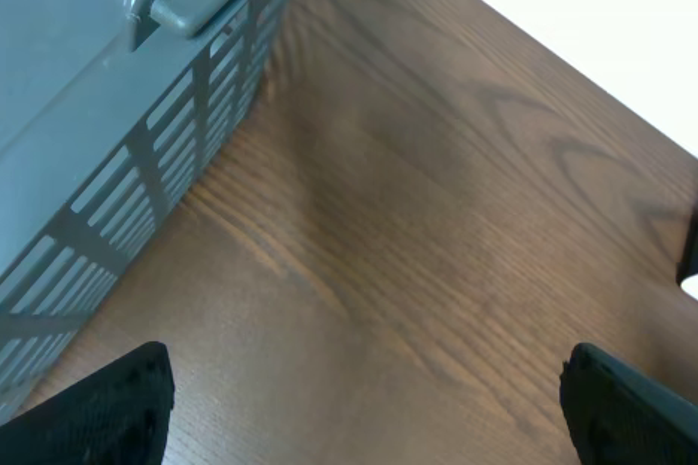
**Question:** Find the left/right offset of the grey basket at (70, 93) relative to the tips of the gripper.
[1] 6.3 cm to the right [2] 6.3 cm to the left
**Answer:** [2] 6.3 cm to the left

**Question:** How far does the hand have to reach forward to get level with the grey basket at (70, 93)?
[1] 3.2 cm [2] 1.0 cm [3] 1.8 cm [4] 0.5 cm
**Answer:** [1] 3.2 cm

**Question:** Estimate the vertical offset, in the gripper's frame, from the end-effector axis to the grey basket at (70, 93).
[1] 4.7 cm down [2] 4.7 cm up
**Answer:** [2] 4.7 cm up

